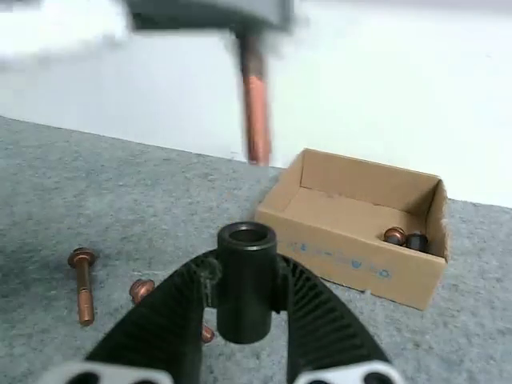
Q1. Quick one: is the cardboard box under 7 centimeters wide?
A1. Nope

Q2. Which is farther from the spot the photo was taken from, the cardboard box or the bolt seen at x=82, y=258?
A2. cardboard box

